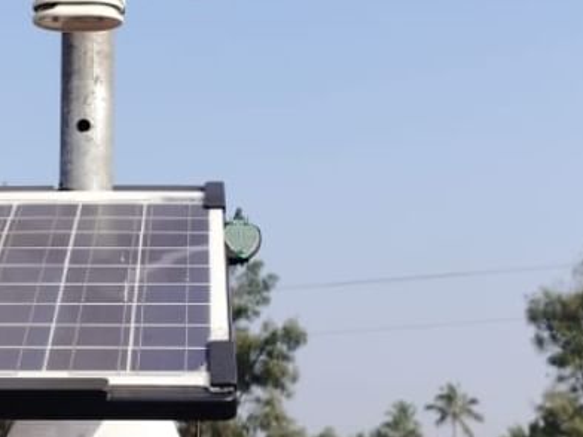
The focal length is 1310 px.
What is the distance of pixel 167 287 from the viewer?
5835mm

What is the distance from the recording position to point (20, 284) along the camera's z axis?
5.89 meters

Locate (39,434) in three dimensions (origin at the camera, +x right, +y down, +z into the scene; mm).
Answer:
(-1113, 956, 5722)

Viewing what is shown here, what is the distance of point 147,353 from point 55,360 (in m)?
0.38

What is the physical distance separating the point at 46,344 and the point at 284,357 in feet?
127

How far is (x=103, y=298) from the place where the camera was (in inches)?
227

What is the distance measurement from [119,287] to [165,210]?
732mm

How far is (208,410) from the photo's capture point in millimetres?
5055

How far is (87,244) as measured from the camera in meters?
6.18

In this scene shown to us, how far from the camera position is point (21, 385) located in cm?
509

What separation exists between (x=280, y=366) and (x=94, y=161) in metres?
37.7

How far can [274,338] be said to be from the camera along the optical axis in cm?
4406

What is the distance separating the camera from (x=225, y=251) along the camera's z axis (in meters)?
6.28

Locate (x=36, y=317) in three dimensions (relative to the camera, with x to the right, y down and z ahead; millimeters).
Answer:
(-1109, 431, 5624)

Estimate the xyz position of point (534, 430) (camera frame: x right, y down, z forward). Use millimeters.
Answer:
(8400, 7412, 47360)

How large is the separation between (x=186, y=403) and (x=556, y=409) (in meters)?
42.4

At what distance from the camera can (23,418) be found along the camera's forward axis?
5.27 meters
